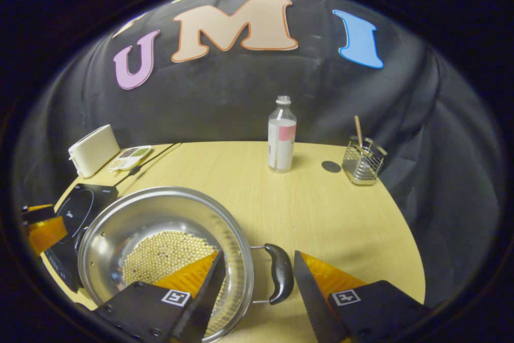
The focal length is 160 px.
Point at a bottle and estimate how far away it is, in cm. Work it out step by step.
Location: (281, 135)
Endpoints: (267, 133), (294, 134)
Size in the image = √((294 − 267)² + (134 − 133)²) = 27 px
Real size ≈ 5.8 cm
Distance from the camera = focal length × real size ÷ size in the image = 160 × 5.8 ÷ 27 = 34.4 cm
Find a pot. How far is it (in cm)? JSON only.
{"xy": [159, 209], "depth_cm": 23.4}
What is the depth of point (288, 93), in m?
0.39
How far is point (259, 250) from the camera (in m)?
0.23
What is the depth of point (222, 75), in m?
0.35
